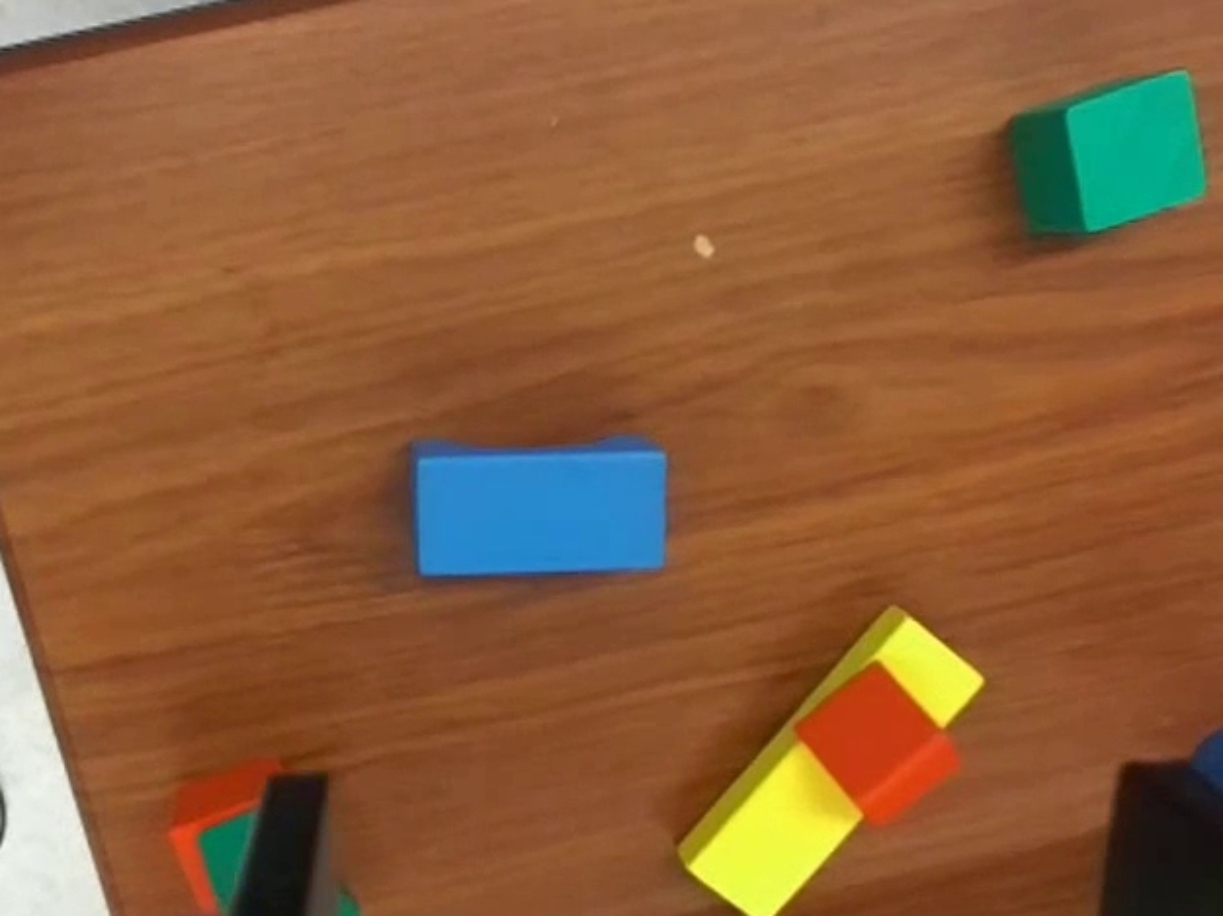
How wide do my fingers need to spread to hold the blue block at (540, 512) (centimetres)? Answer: 3.2 cm.
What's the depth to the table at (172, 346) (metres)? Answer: 0.369 m.
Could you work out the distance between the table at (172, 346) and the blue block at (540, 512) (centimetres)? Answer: 10.4 cm.
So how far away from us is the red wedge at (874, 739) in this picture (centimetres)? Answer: 37.8 cm.
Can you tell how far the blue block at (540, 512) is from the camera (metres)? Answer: 0.363 m.
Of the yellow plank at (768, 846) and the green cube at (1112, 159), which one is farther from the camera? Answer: The yellow plank.
